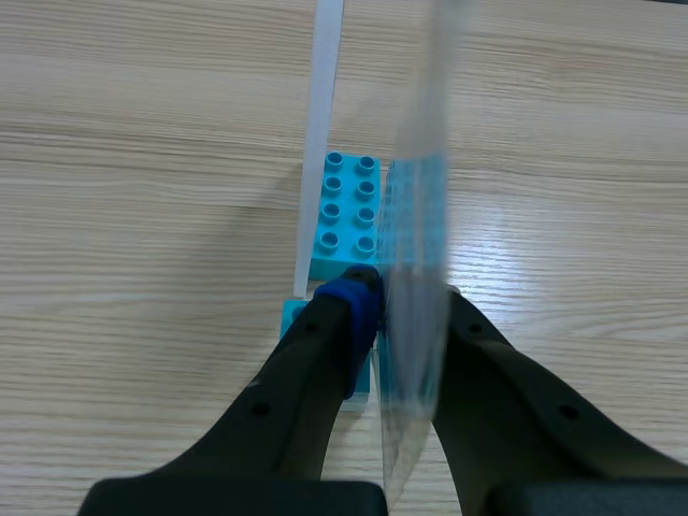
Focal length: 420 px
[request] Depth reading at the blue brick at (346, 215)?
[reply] 200 millimeters
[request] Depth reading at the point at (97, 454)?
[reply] 161 millimeters
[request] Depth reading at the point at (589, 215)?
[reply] 237 millimeters
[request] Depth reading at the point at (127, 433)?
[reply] 165 millimeters
